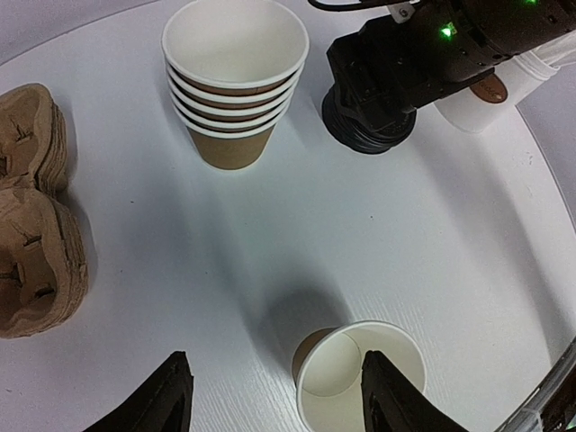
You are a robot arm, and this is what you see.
(1) Would a student be correct in claiming the camera is closer to the top cup at (222, 44) than to the brown logo at (490, 90)?
(A) no
(B) yes
Solution: B
(2) A hand reaching in from which edge of the photo is more likely to knock the brown logo at (490, 90), left or right?
(A) left
(B) right
Solution: B
(3) After spinning the image a full circle, would the brown logo at (490, 90) lie right or left of centre?
(A) right
(B) left
Solution: A
